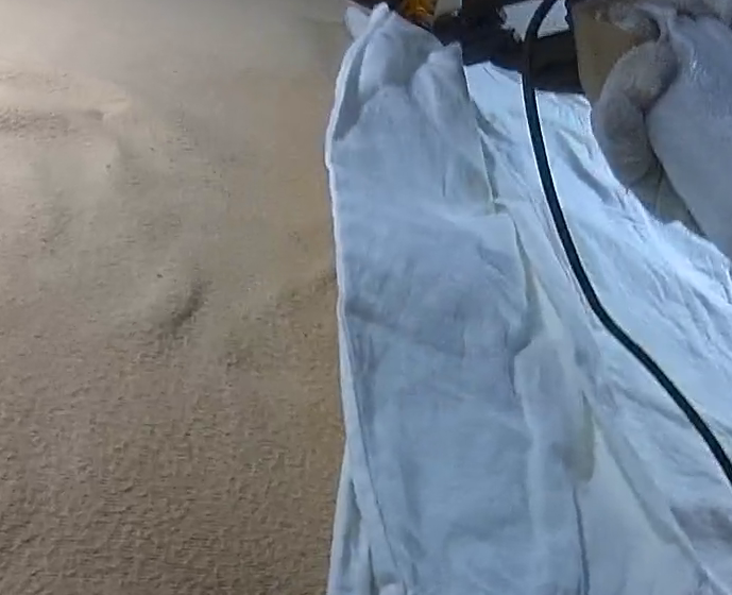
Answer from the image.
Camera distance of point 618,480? 0.186 meters
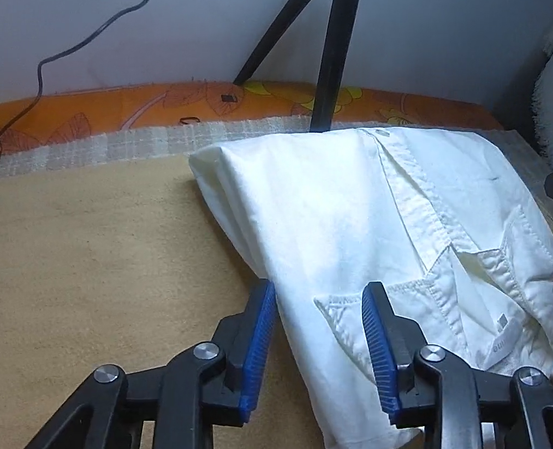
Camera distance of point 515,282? 0.182 meters
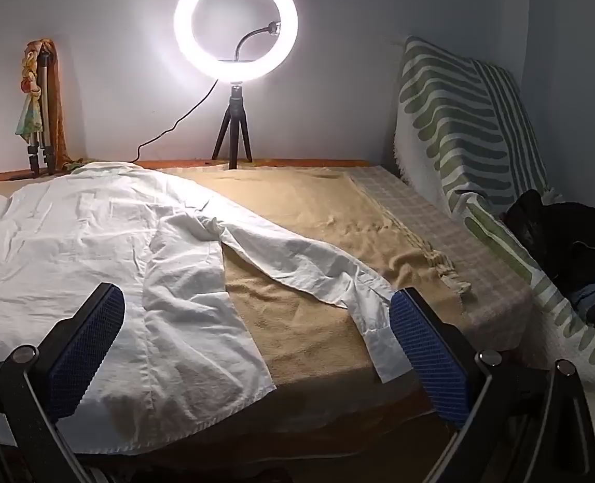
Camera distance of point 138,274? 0.373 meters
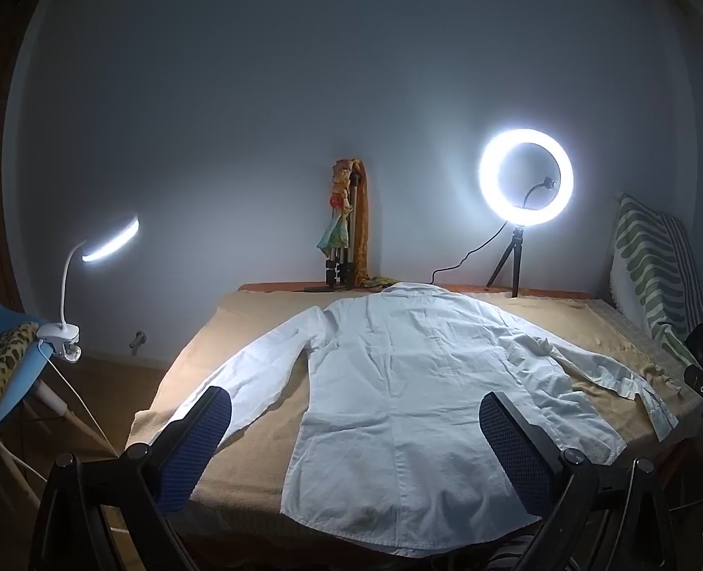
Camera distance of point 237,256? 0.787 meters
